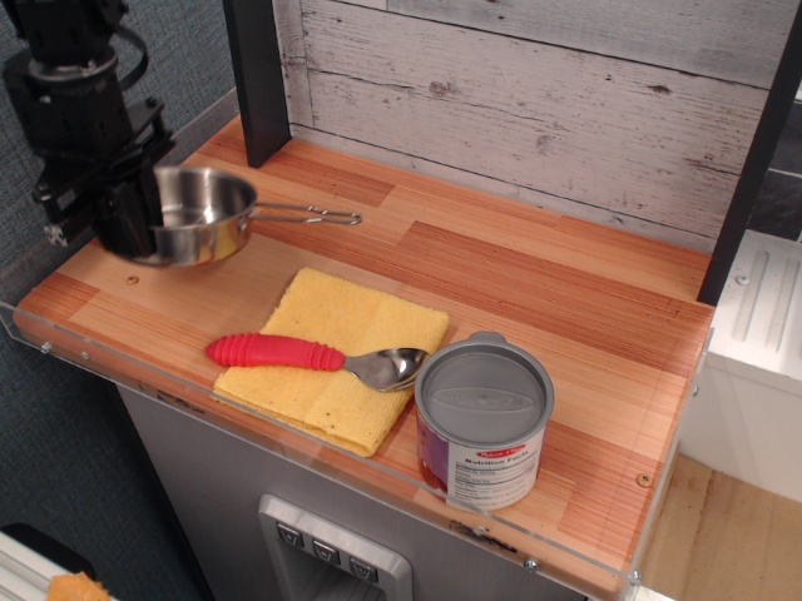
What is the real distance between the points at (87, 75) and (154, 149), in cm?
7.7
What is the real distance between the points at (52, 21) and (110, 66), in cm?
3.0
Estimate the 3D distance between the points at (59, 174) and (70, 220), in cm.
2.3
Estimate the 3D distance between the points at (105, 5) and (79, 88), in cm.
3.9
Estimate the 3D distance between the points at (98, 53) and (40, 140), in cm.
6.0
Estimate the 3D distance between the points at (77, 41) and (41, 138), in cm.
6.1
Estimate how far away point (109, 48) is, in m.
0.366
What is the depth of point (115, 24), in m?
0.358
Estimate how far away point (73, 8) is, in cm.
33.4
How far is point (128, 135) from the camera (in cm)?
38.9
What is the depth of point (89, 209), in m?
0.381
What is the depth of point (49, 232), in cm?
36.8
